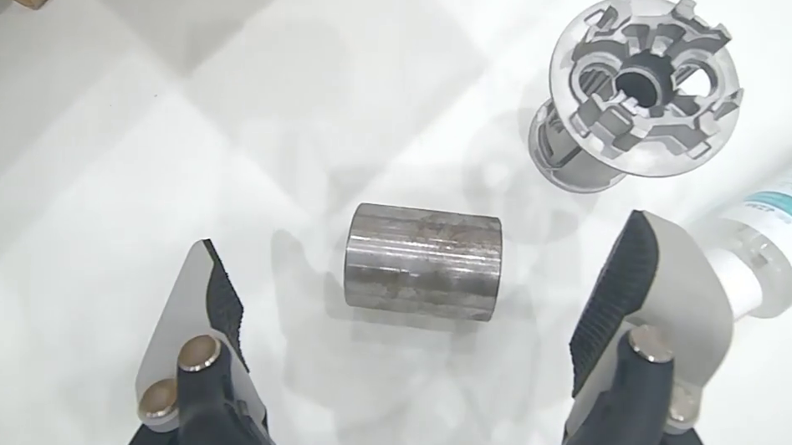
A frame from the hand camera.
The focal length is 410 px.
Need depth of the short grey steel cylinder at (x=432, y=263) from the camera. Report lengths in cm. approx. 13.1 centimetres
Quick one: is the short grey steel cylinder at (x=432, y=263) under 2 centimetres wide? no
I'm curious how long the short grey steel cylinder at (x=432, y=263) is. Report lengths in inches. approx. 2.0 inches
